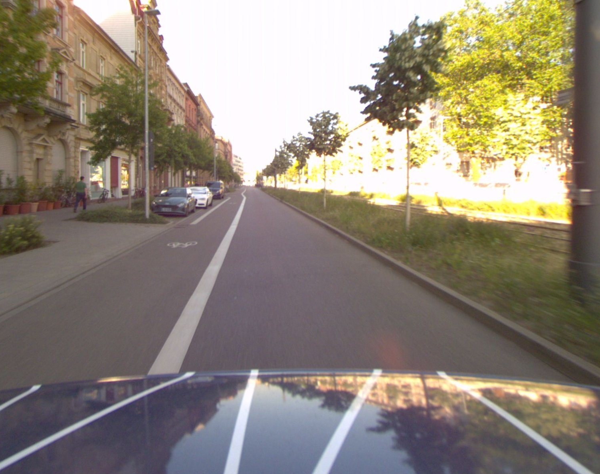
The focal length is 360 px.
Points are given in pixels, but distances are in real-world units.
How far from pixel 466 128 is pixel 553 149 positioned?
51.9 ft

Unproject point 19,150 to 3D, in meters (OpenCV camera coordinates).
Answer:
(-13.35, -4.03, 15.26)

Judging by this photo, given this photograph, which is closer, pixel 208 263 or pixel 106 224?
pixel 208 263

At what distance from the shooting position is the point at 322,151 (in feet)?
59.1

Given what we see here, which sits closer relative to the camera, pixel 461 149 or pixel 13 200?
pixel 13 200

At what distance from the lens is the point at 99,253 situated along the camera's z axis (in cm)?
855

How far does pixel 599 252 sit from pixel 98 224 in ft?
46.1

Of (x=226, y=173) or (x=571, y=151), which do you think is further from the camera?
(x=226, y=173)

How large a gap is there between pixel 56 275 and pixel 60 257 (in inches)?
68.0

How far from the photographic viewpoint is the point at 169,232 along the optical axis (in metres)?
12.9

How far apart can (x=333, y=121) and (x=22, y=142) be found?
50.0 ft

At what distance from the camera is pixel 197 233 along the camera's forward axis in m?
12.6

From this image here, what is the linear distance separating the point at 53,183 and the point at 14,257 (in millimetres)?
13858

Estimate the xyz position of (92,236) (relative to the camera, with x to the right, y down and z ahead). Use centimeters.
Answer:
(-663, -2, 1083)

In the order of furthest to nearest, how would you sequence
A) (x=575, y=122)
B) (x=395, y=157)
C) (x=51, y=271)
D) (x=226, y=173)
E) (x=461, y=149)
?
(x=226, y=173) > (x=395, y=157) > (x=461, y=149) > (x=51, y=271) > (x=575, y=122)

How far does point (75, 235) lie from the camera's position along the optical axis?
10713 mm

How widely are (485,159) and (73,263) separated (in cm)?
5192

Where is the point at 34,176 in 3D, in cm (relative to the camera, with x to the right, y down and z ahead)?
(-1381, -303, 1692)

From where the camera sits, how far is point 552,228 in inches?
567

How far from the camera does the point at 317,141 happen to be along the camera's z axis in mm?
17753

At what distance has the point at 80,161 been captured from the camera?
21.0 meters

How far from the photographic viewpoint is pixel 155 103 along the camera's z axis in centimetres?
1561

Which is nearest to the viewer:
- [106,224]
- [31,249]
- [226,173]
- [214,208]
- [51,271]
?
[51,271]
